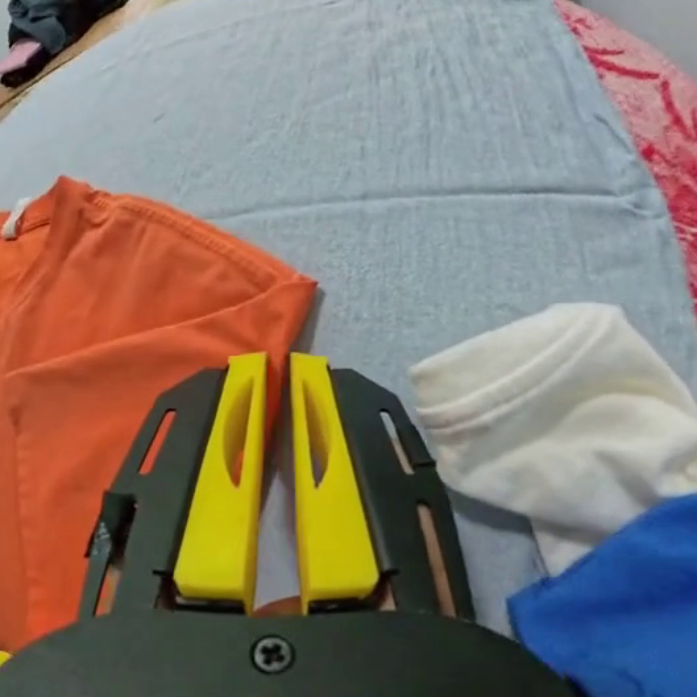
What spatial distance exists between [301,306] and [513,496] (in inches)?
5.93

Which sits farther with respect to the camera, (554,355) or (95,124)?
(95,124)

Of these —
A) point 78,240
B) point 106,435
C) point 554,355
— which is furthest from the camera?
point 78,240

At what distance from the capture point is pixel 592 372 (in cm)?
14.6

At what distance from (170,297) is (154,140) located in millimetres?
191

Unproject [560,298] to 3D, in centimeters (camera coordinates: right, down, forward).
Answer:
(12.9, -3.2, 20.7)

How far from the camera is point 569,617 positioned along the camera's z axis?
4.97 inches

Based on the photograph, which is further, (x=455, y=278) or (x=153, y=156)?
(x=153, y=156)

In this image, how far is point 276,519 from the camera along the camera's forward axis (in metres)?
0.191

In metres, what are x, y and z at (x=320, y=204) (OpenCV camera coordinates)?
(-0.017, -0.099, 0.245)

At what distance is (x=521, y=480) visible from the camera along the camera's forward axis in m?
0.156

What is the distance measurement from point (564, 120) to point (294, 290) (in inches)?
10.26

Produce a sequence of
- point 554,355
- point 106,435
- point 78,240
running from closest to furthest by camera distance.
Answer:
point 554,355, point 106,435, point 78,240

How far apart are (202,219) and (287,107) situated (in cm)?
12.8

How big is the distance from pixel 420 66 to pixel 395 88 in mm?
42

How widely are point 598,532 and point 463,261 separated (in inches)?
6.57

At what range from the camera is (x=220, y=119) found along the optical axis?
0.288 metres

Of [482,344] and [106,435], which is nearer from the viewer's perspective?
[482,344]

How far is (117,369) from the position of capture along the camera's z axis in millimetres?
216

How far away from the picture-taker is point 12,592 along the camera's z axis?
0.185 m

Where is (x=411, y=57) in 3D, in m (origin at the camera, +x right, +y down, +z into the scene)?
(0.068, -0.265, 0.282)

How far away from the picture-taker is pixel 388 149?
0.828 feet

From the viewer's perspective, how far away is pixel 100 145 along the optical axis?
312mm
